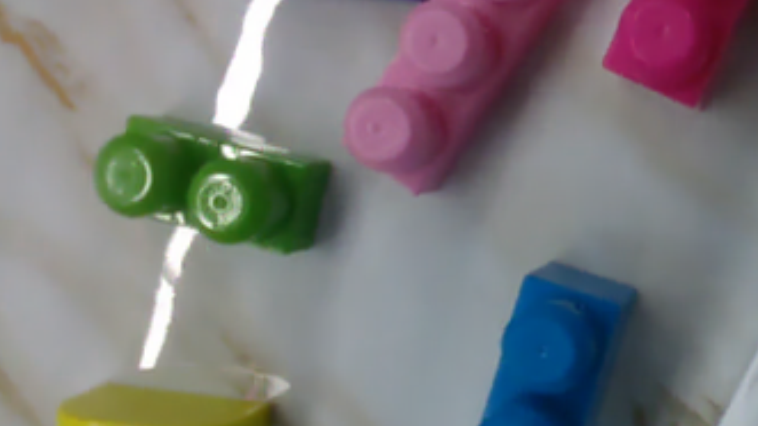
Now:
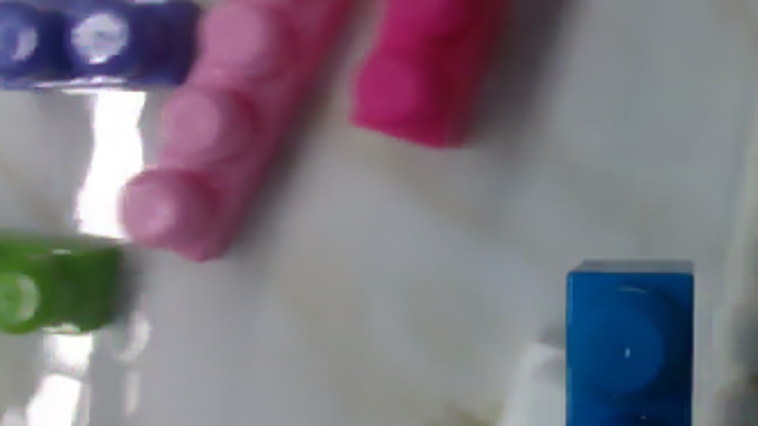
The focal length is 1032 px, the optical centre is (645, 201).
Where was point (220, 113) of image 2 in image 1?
[467, 35]
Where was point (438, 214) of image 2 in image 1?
[668, 179]
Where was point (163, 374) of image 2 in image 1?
[357, 306]
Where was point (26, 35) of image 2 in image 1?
out of view
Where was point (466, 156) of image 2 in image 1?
[707, 121]
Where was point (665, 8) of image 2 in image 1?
out of view
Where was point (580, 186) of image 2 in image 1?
out of view
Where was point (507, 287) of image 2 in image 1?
[731, 270]
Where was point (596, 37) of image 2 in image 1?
out of view
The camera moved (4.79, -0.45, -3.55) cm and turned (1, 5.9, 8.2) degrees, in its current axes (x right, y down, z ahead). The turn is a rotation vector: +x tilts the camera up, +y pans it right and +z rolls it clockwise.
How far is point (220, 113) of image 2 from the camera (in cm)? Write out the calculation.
Same point in image 1: (467, 35)
Lens distortion: small
Corrected for the turn = (467, 35) rotated by (-1, -5.9, -8.2) degrees = (335, 85)
Shift in x = 335 - 220 = 115 px
Pixels from centre = 335 - 645 = -310 px
Depth = (focal length · move right - pixels from centre · move ahead) / shift = (1032 · 4.79 - (-310) · (-3.55)) / 115 = (4943.28 - 1100.5) / 115 = 3842.78 / 115 = 33.4 cm
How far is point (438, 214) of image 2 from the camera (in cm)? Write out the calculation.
Same point in image 1: (668, 179)
Lens distortion: small
Corrected for the turn = (668, 179) rotated by (-1, -5.9, -8.2) degrees = (560, 201)
Shift in x = 560 - 438 = 122 px
Pixels from centre = 560 - 645 = -85 px
Depth = (focal length · move right - pixels from centre · move ahead) / shift = (1032 · 4.79 - (-85) · (-3.55)) / 122 = (4943.28 - 301.75) / 122 = 4641.53 / 122 = 38.0 cm
